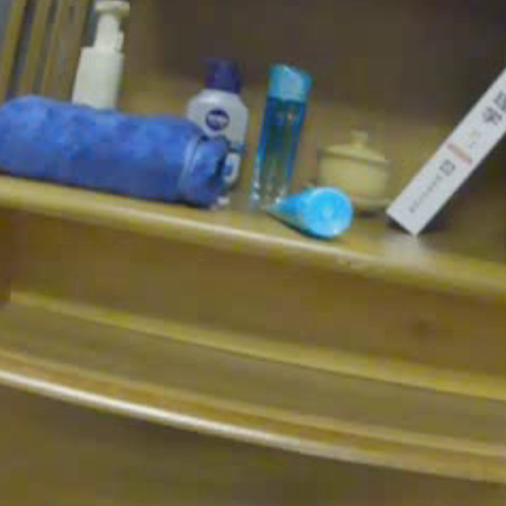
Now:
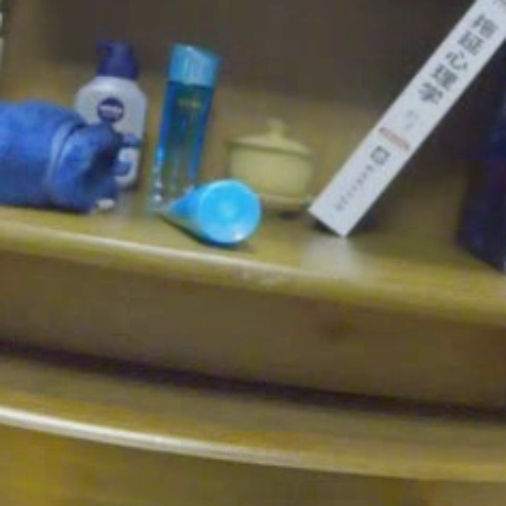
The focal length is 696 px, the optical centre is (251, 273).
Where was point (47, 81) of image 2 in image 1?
[159, 91]
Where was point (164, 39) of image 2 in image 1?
[264, 58]
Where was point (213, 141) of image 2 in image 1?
[305, 149]
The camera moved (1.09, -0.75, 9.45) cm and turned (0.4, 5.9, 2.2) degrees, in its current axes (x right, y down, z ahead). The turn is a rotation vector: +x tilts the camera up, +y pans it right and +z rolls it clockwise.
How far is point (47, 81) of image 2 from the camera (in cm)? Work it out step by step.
Same point in image 1: (159, 91)
Lens distortion: too large to triangulate
Estimated depth ~ 60.5 cm
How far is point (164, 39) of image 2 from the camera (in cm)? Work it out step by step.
Same point in image 1: (264, 58)
Lens distortion: too large to triangulate
Estimated depth ~ 60.2 cm
